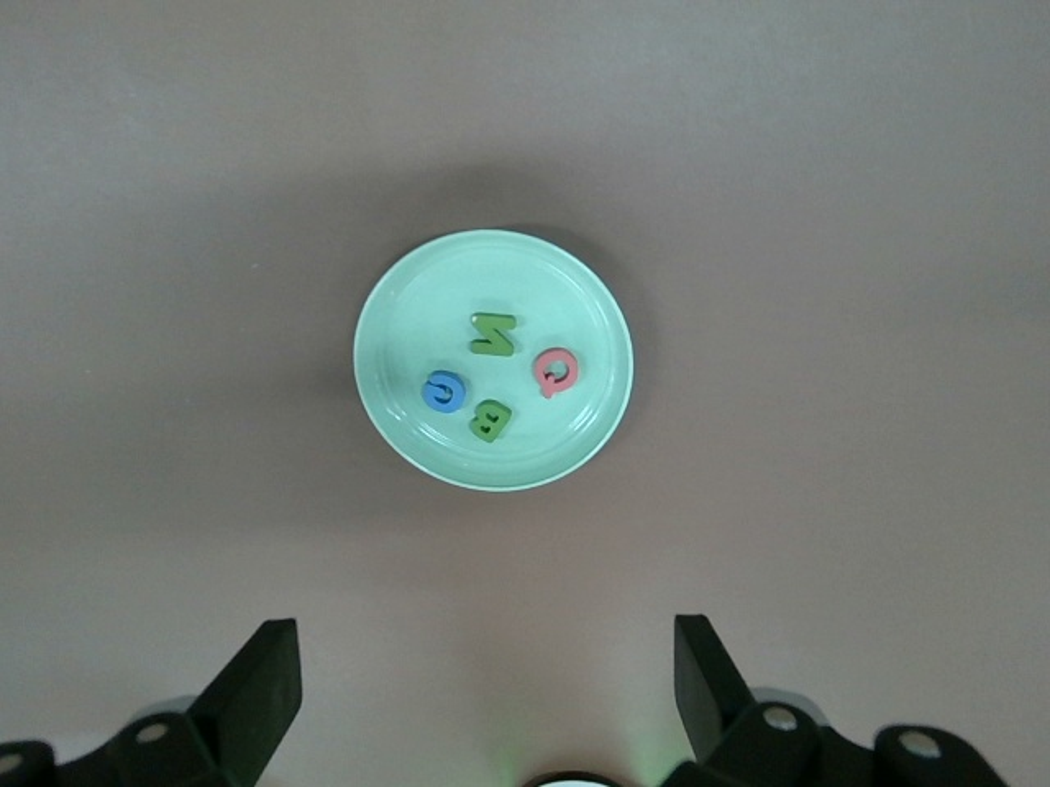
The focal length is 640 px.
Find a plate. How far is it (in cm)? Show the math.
Location: (494, 361)
Endpoints: (397, 264), (589, 456)
Size in the image = sqrt((589 - 397)**2 + (456 - 264)**2) = 272 px
True size ~ 19.6 cm
Depth = focal length * true size / size in the image = 640 * 19.6 / 272 = 46.1 cm
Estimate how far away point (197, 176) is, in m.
0.433
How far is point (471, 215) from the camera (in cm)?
43.4
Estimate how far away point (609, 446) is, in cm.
49.8
